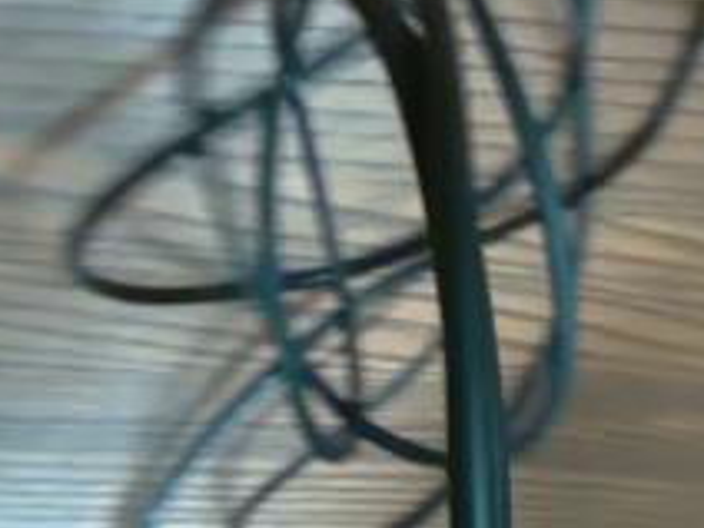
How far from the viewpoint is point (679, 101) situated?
13.38 inches

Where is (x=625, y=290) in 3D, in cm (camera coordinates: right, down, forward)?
(9.1, 0.9, 34.8)

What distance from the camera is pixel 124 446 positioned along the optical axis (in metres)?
0.309

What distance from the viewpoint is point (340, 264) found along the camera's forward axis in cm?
31.7

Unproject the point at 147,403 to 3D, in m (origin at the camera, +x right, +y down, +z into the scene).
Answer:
(-0.055, 0.039, 0.309)

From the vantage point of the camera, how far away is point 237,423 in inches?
12.51

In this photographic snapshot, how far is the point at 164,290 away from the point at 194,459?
51 millimetres

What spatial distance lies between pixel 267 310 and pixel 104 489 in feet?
0.218

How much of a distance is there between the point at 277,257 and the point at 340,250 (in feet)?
0.061

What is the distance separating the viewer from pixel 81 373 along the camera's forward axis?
0.990 feet

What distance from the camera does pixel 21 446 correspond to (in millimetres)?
301

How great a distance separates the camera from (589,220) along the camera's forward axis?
1.111 ft

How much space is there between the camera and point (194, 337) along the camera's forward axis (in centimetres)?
30.9

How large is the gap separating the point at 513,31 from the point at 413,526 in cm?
15.7

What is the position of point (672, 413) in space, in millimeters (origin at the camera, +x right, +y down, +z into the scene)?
(112, 52, 364)

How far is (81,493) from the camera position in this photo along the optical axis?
30.8 centimetres

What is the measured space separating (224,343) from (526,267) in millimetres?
96
